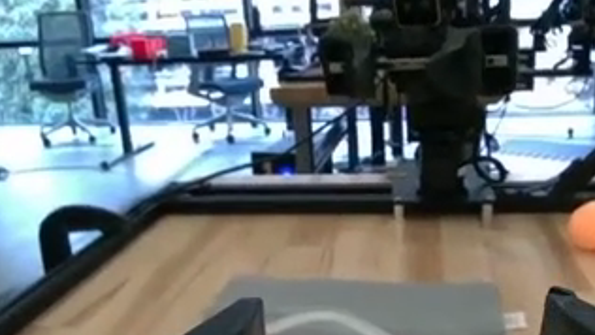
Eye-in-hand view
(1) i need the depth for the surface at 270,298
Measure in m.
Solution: Looks like 0.526 m.
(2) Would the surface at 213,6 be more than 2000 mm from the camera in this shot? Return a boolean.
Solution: true
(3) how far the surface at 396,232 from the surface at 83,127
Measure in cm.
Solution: Straight line: 428.9 cm.
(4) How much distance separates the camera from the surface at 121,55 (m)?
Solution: About 4.035 m.
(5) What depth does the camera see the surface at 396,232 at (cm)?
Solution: The surface at 396,232 sits about 70.5 cm away.
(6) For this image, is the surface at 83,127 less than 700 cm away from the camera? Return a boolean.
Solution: true
